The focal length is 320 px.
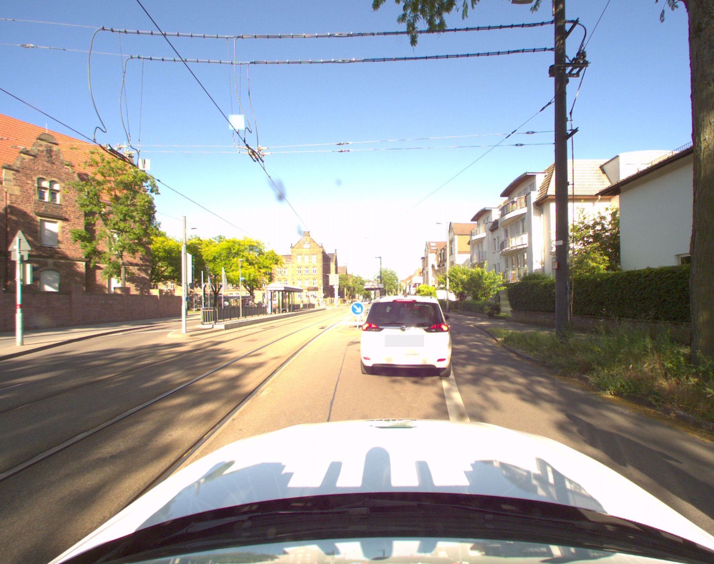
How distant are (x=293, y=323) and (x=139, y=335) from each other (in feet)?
28.0

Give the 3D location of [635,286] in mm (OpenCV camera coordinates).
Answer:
(8618, 139, 9079)

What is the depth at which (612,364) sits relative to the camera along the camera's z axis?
510 cm

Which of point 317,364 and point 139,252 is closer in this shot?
point 317,364

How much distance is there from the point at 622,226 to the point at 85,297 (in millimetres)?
32992

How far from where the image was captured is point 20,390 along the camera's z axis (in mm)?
6517

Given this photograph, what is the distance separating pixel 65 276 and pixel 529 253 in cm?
4346

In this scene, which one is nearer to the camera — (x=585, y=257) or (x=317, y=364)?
(x=317, y=364)

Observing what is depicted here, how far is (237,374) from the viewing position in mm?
6972

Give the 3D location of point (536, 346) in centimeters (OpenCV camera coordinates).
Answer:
(520, 184, 866)

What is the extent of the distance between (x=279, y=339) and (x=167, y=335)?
5364 millimetres

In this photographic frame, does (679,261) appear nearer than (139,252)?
Yes

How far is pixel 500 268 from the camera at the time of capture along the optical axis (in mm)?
29979

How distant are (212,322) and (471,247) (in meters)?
31.6

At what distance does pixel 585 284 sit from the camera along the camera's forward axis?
11.4 m

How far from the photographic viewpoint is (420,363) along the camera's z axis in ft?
18.6

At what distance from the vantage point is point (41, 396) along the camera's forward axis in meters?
6.03

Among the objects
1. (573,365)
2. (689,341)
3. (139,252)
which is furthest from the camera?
(139,252)

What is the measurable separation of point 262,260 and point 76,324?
37178 millimetres

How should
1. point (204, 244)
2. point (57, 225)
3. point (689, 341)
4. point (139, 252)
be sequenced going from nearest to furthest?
point (689, 341), point (57, 225), point (139, 252), point (204, 244)

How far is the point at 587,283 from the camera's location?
1139cm

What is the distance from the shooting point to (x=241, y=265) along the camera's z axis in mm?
54582

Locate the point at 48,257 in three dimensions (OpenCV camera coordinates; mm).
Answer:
(-28961, -2199, 33445)
